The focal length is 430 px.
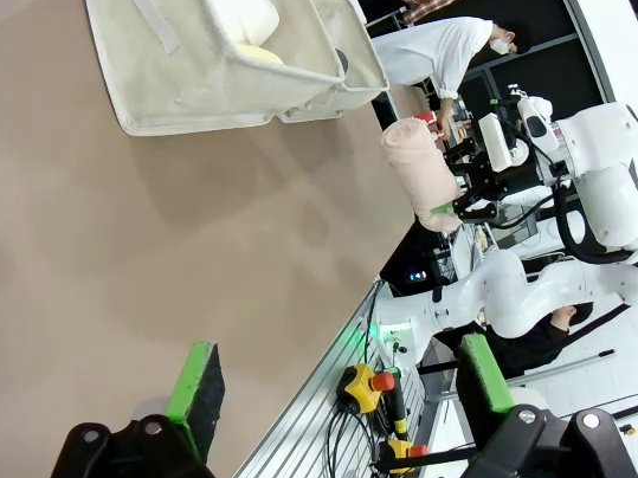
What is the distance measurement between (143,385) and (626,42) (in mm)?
4716

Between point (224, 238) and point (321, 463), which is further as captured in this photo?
point (321, 463)

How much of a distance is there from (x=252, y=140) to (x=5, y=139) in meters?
0.344

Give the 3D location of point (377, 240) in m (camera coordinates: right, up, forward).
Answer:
(0.116, -0.004, 0.851)

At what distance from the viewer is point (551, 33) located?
143.05 inches

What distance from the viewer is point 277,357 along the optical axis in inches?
18.61

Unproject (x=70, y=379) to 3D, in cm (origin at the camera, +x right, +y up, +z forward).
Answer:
(-17.6, -9.9, 25.7)

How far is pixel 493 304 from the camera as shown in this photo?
93.9cm

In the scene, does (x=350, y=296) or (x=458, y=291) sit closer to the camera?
(x=350, y=296)

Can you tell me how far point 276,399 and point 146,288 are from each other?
0.195 meters

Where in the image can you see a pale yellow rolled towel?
[261, 55]

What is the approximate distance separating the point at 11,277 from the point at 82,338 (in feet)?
0.229

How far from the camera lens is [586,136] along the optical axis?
51.3cm

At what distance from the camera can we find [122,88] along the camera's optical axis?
357mm

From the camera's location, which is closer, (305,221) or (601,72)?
(305,221)

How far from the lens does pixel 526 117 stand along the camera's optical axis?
20.46 inches

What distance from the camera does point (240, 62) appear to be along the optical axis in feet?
1.053

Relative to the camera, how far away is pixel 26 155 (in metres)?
0.269
